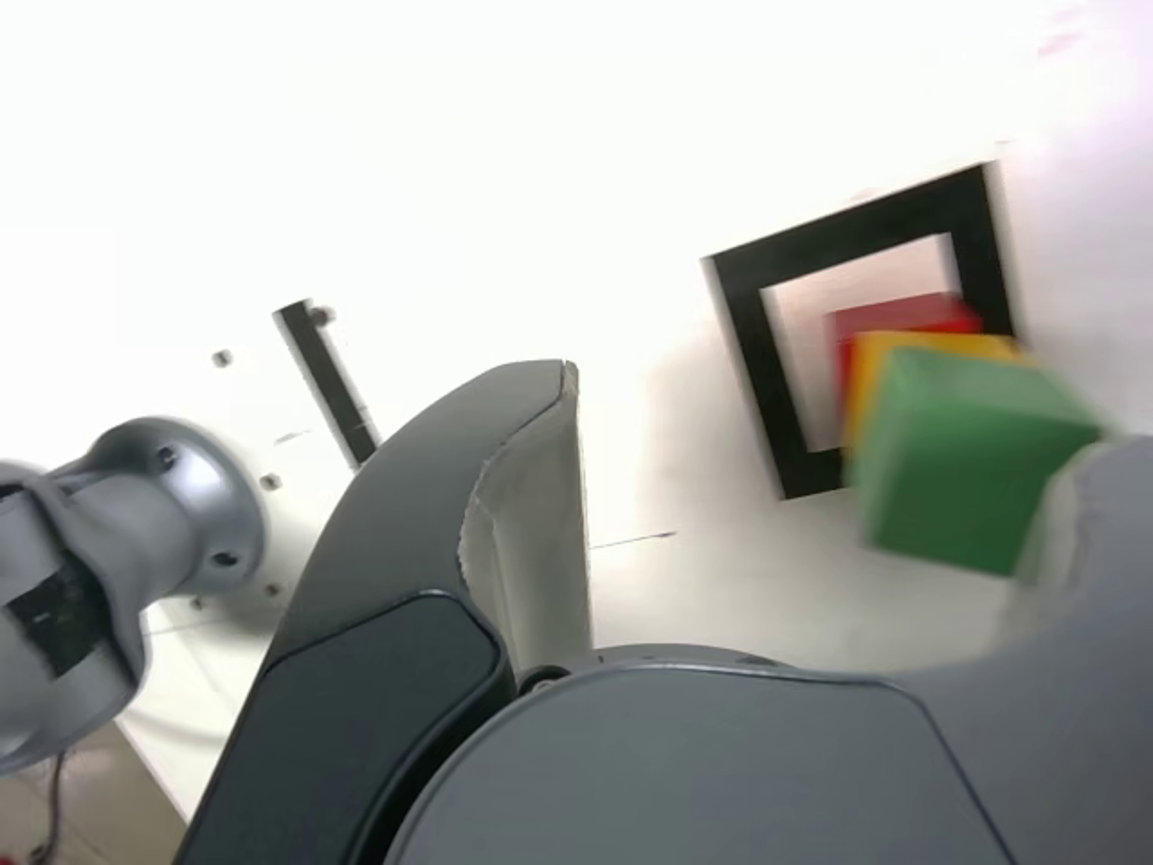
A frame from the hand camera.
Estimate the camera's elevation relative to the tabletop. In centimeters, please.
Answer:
It's 27.4 centimeters up.
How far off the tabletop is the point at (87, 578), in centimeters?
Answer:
It's 8.0 centimeters up.
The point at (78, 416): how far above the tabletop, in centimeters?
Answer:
Its height is 0.0 centimeters.
